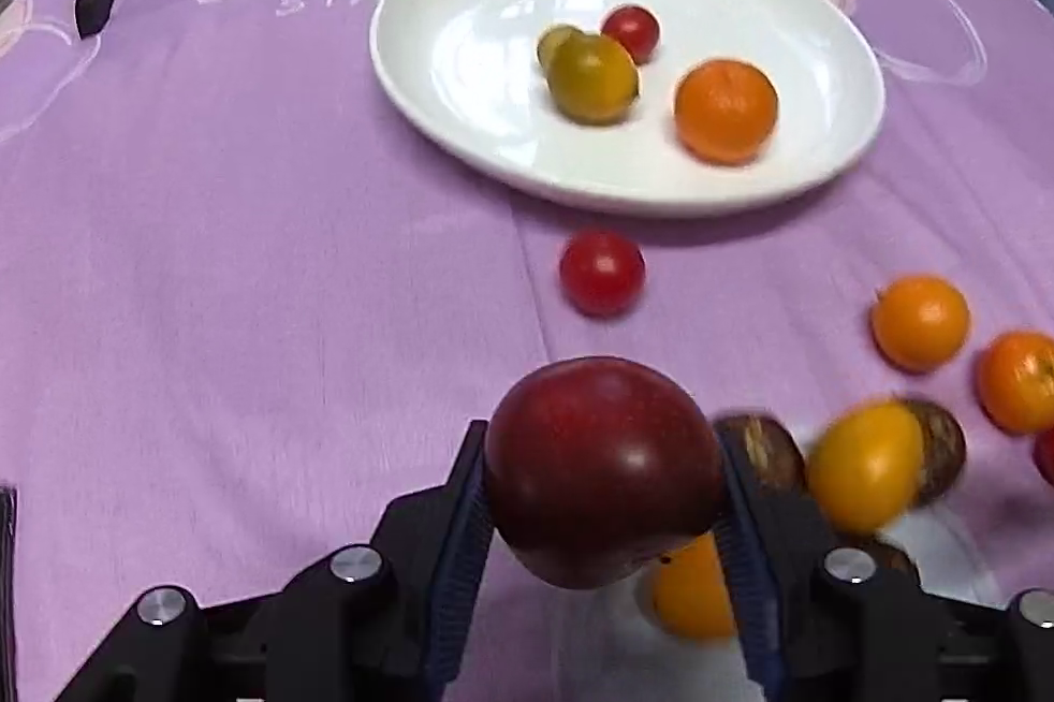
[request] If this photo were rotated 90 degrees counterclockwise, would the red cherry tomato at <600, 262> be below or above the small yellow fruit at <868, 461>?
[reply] Below.
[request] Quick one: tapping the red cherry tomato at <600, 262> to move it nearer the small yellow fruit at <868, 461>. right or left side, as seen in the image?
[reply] Left.
